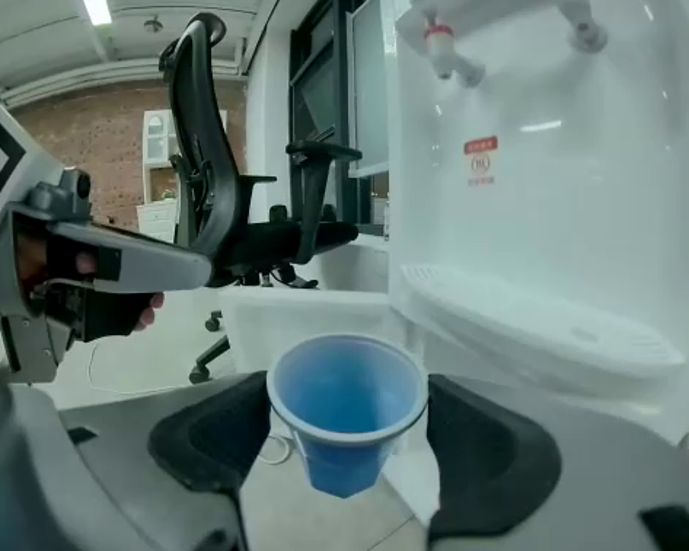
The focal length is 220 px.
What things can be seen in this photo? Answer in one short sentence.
A blue cup held by gripper jaws, a white water dispenser, a black office chair, a white cabinet, a brick wall, a window and another gripper with a hand on it are in view.
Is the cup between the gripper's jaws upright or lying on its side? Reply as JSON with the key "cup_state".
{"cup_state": "upright"}
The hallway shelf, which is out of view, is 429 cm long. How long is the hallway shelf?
429 cm
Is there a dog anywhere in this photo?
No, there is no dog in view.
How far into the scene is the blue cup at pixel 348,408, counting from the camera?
10.9 centimetres
